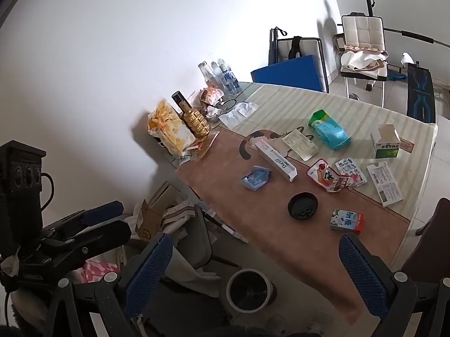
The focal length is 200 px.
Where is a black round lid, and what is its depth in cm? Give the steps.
Position in the image: (303, 205)
Edges: (287, 206), (317, 206)
Size in pixels = 317 − 287 = 30 px
Real size ≈ 9.1 cm
Distance = focal length × real size ÷ size in pixels = 200 × 9.1 ÷ 30 = 60.7 cm
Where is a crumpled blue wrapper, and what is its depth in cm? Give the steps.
Position in the image: (256, 177)
Edges: (247, 188), (266, 167)
Size in pixels = √((266 − 247)² + (188 − 167)²) = 28 px
Real size ≈ 9.7 cm
Distance = focal length × real size ÷ size in pixels = 200 × 9.7 ÷ 28 = 69.3 cm
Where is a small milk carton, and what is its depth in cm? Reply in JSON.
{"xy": [347, 221], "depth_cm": 47.9}
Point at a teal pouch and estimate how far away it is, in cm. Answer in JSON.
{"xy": [329, 131], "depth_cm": 66.2}
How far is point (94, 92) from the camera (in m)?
0.679
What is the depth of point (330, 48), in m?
1.765
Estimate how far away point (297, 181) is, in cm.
64.5
